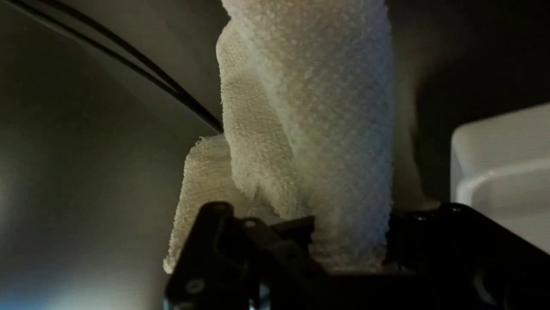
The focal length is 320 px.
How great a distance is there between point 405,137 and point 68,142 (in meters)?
0.46

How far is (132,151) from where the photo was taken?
0.45 m

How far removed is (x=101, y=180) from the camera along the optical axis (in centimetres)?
50.5

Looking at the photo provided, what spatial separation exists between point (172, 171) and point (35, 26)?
239 millimetres

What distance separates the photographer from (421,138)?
410mm

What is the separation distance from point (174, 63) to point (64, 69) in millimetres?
128

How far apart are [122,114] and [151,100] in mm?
52

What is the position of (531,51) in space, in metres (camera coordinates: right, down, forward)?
(0.253, -0.104, 0.315)

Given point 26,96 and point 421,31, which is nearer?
point 421,31

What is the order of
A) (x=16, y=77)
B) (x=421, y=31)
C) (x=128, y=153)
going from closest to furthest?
(x=421, y=31), (x=16, y=77), (x=128, y=153)

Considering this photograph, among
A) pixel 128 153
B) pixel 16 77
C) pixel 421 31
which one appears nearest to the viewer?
pixel 421 31

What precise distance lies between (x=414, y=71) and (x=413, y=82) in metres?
0.01

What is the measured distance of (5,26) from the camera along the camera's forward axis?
318mm

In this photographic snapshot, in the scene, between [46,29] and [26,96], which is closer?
[46,29]

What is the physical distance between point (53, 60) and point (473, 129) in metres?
0.49

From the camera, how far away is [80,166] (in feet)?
1.58

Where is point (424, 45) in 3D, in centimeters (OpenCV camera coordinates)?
(14.7, -11.1, 31.4)

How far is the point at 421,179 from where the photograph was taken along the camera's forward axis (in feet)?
1.55

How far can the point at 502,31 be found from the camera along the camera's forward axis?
11.86 inches

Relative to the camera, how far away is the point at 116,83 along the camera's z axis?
1.197 ft

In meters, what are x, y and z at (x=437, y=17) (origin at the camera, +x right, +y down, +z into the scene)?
(0.148, -0.129, 0.291)

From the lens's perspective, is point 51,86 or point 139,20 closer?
point 139,20

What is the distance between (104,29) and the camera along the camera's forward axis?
31.6 centimetres
